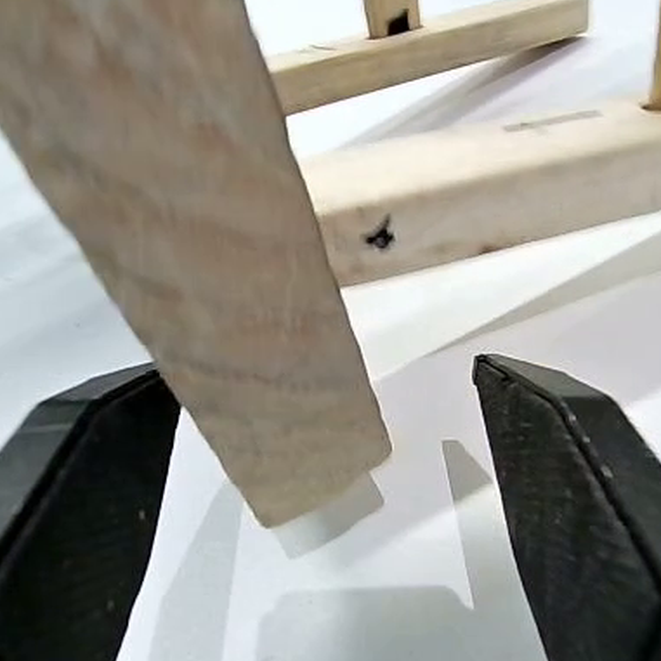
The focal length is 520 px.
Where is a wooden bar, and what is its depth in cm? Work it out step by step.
Position in the image: (108, 47)
Opposite edges: (64, 221), (270, 82)
Apparent size = sqrt((270 - 64)^2 + (221 - 82)^2) = 249 px
Actual size: about 3.2 cm
Distance from the camera = focal length * actual size / apparent size = 520 * 3.2 / 249 = 6.7 cm
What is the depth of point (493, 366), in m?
0.091
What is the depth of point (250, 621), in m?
0.110
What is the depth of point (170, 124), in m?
0.066
